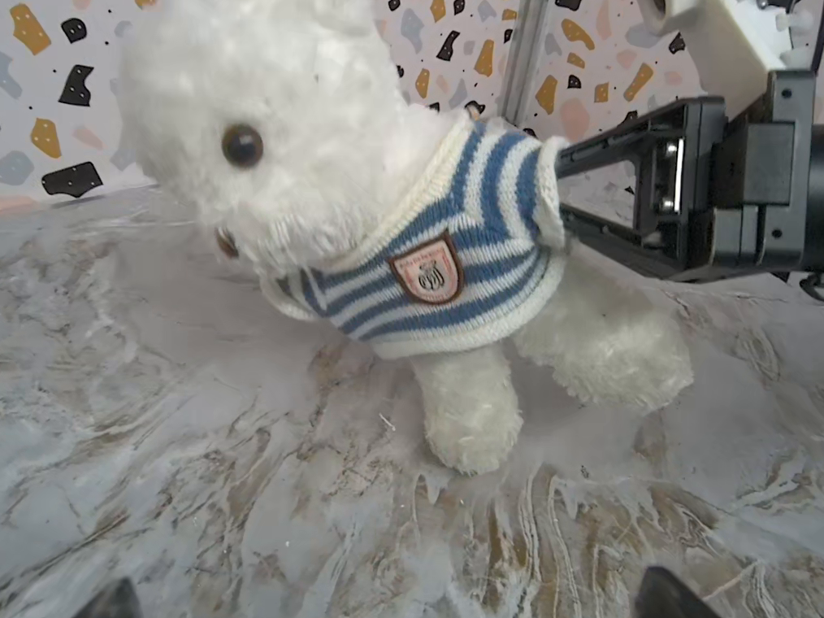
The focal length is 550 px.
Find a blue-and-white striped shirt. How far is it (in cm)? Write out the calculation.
Pixel: (447, 245)
Opposite edges: (351, 337), (554, 170)
Size in the image = √((554 − 351)² + (337 − 170)²) = 263 px
Physical size ≈ 12.8 cm
Depth = focal length × physical size / size in the image = 550 × 12.8 / 263 = 26.8 cm
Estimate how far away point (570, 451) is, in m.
0.403
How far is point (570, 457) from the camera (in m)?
0.400
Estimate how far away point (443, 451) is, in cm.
37.1
